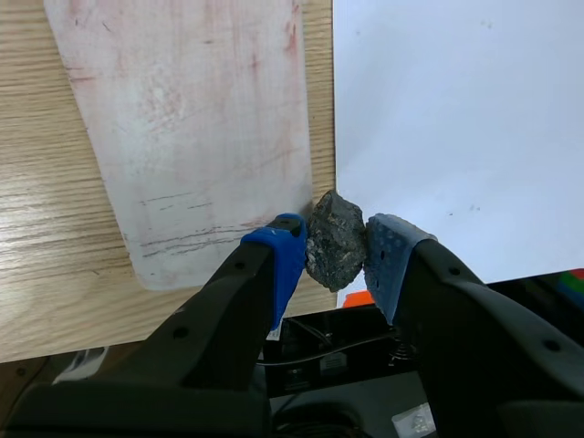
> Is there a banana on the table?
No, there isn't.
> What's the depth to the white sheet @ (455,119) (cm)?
12.4 cm
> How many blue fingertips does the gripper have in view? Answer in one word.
Two
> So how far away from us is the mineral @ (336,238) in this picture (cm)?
12.9 cm
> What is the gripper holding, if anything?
It is holding a rough, dark grey stone between its fingertips.
